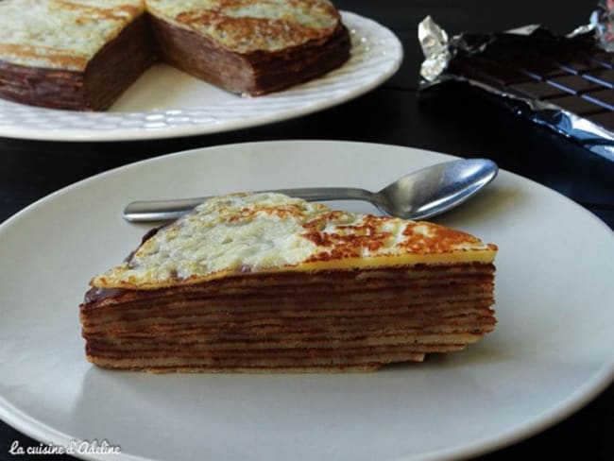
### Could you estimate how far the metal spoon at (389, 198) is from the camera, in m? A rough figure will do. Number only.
0.43

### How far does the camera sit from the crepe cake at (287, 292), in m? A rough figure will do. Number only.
0.36

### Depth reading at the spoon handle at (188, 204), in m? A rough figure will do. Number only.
0.43

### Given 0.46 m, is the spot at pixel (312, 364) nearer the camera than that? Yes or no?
Yes.

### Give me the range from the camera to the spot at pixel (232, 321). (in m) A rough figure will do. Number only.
0.37

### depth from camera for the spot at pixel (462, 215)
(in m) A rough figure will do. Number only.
0.43

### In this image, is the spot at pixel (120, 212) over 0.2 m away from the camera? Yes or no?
Yes.

